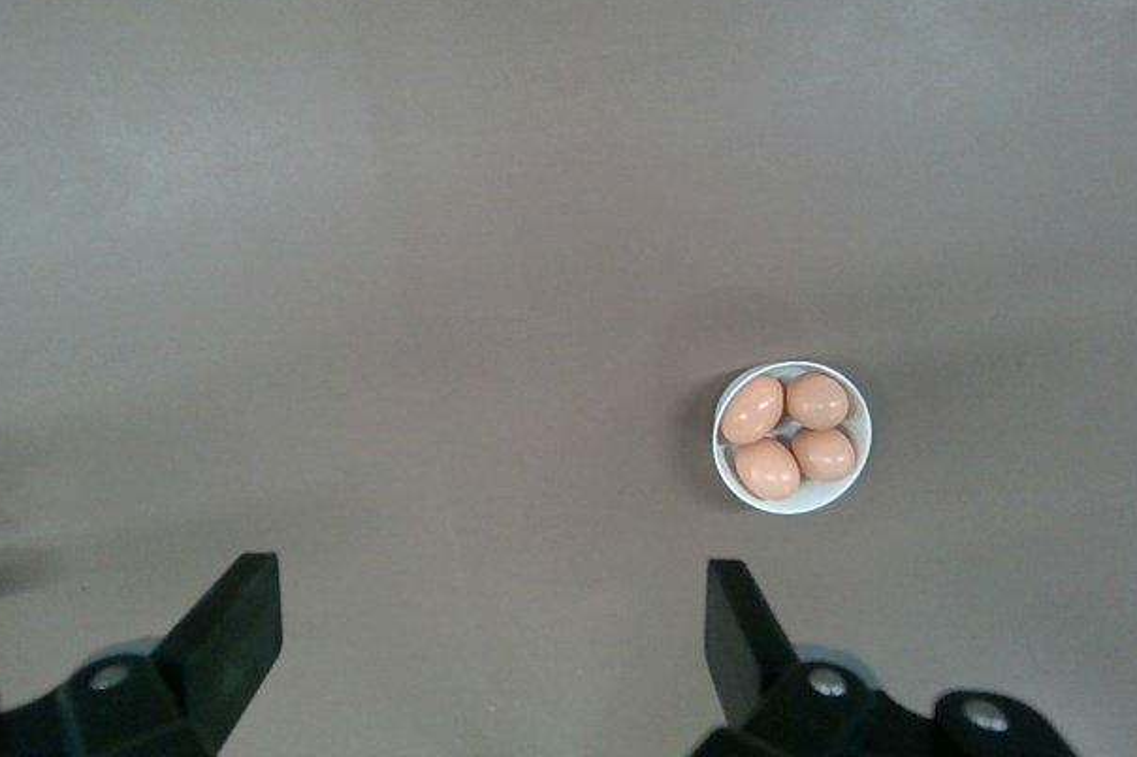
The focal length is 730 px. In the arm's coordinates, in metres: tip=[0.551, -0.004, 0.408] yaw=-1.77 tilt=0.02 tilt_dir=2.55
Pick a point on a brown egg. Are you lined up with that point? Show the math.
Brown egg: at (765, 466)
Going straight down, the gripper lands at: (531, 314)
Offset right in the image ≈ 0.172 m
Offset up in the image ≈ -0.108 m
Image right, in the arm's axes = (cos(yaw), sin(yaw)) = (cos(-1.77), sin(-1.77)) = (-0.198, -0.980)
Image up, in the arm's axes = (-sin(yaw), cos(yaw)) = (0.980, -0.198)
Move = offset right × image right + offset up × image up = 0.172 × (-0.198, -0.980) + (-0.108) × (0.980, -0.198) = (-0.140, -0.147) m
New position = tip + move = (0.551, -0.004) + (-0.140, -0.147) = (0.411, -0.151) m
Distance to move = √((-0.140)² + (-0.147)²) = 0.203 m
Lined up (within 0.02 m)? 0.203 ≥ 0.02, so no
